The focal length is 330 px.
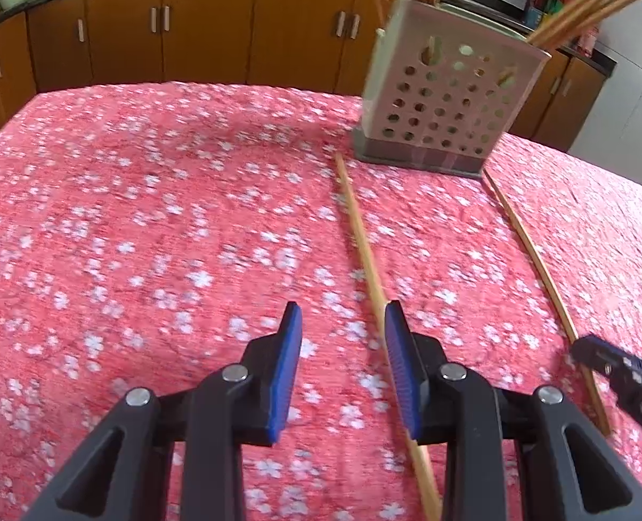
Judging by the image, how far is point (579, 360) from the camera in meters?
0.162

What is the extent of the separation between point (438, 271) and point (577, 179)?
34.2 cm

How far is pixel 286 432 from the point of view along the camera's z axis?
13.2cm

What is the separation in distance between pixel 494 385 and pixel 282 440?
0.384 feet

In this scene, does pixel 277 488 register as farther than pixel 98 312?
No

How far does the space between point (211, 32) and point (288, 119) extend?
1097 mm

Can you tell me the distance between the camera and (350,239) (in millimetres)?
209

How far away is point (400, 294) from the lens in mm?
189

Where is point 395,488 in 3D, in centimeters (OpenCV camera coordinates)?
(3.1, 10.5, 12.0)

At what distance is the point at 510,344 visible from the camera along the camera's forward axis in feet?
0.573

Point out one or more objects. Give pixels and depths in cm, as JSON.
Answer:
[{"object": "red flowered tablecloth", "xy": [131, 231], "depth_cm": 18.4}, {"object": "perforated metal utensil holder", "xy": [444, 108], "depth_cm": 22.5}]

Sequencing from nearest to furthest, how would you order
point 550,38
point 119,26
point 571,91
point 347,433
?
point 347,433, point 550,38, point 119,26, point 571,91

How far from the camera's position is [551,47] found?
0.545ft

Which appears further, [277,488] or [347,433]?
[347,433]

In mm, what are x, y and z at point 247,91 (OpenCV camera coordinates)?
(-84, -183, 318)

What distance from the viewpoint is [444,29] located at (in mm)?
168

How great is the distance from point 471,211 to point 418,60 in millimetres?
129

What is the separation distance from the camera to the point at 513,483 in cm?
11.9
